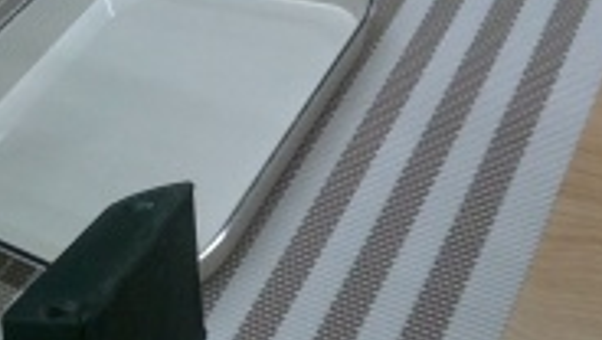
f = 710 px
| depth at the point at (423, 158) (cm) | 22.6 |
| the point at (472, 122) depth estimate (cm) | 22.9 |
| the point at (50, 99) depth value (cm) | 29.6 |
| the point at (80, 256) vs the point at (354, 53) farther | point at (354, 53) |
